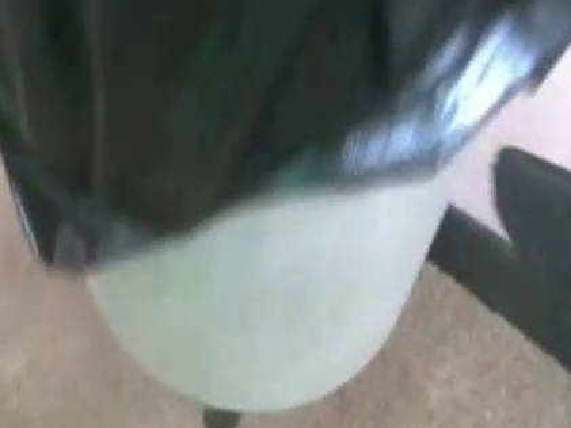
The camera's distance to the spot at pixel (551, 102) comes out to 54.4 centimetres.
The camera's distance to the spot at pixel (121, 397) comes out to 50.8 centimetres.
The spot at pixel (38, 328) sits 52.8 centimetres from the camera.
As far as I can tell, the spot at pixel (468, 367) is 58.4 centimetres from the camera.
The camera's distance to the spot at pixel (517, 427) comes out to 54.8 centimetres.
